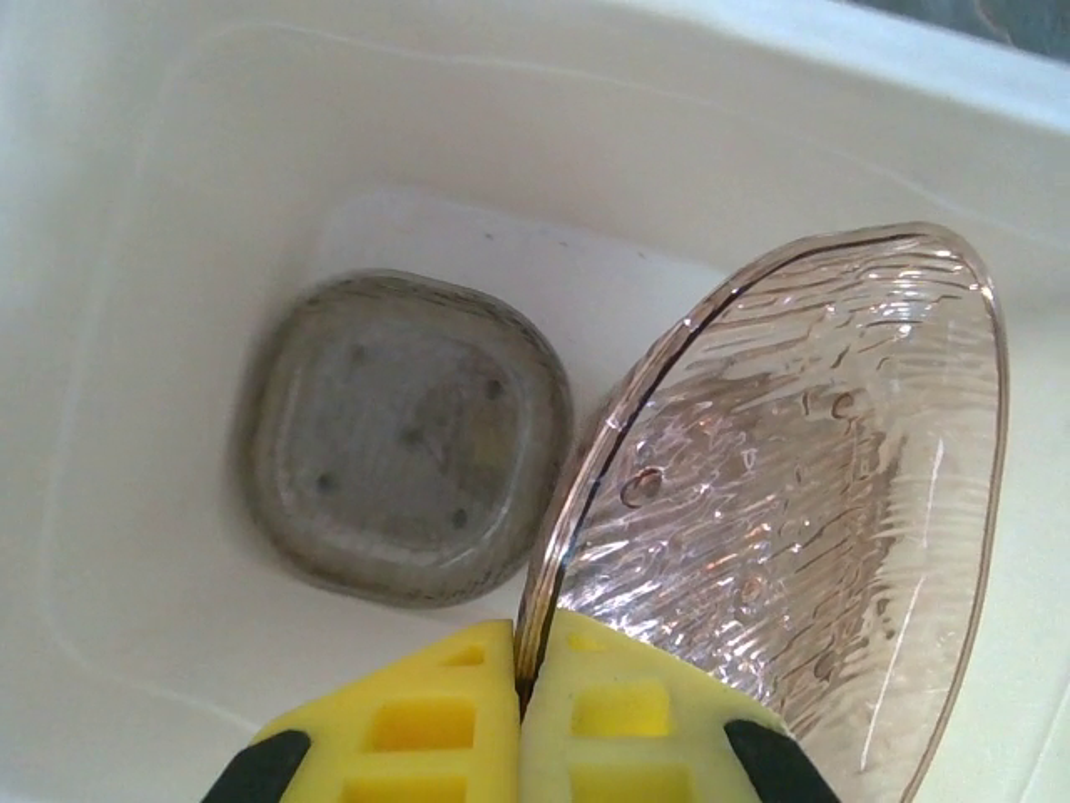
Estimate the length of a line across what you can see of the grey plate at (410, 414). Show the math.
Physical span ~ 15.8 cm
Opposite edges: (353, 591), (455, 286)
Span in pixels = sqrt((455 - 353)**2 + (591 - 286)**2) = 322 px
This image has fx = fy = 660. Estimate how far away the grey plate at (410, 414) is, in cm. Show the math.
Distance from the camera = focal length * physical span / span in pixels = 660 * 15.8 / 322 = 32.4 cm
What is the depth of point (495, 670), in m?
0.074
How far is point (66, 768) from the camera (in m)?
0.170
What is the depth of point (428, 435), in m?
0.321
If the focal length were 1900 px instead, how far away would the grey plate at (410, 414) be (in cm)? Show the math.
Distance from the camera = focal length * physical span / span in pixels = 1900 * 15.8 / 322 = 93.2 cm
